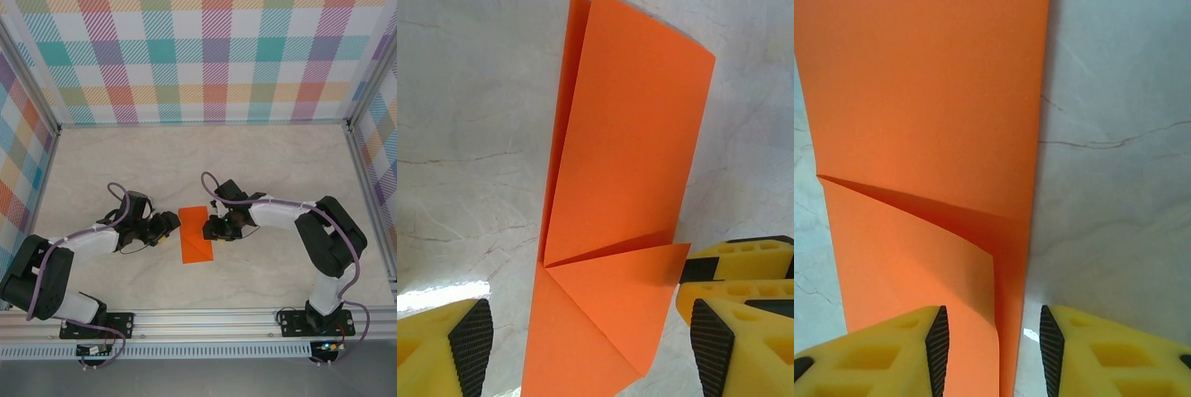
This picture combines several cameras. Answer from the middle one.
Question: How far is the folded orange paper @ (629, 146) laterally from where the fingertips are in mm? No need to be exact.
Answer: 18 mm to the right.

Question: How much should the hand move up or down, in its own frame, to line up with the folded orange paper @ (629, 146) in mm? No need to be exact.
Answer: 19 mm up.

